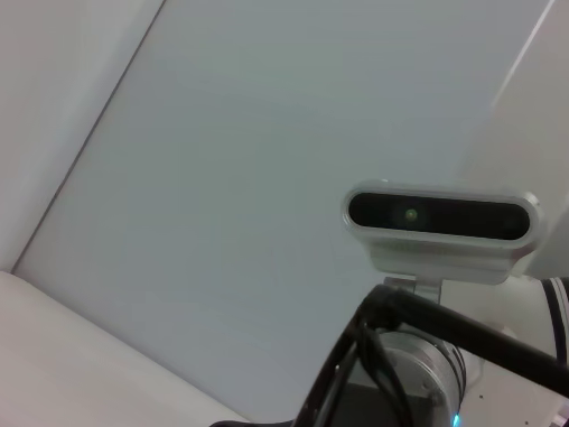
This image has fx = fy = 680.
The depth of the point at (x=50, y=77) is 25.4in.
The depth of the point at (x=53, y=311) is 28.8in.
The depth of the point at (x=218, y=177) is 29.8in.
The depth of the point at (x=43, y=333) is 25.9in.
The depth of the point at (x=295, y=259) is 29.4in.
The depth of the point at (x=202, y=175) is 29.9in.
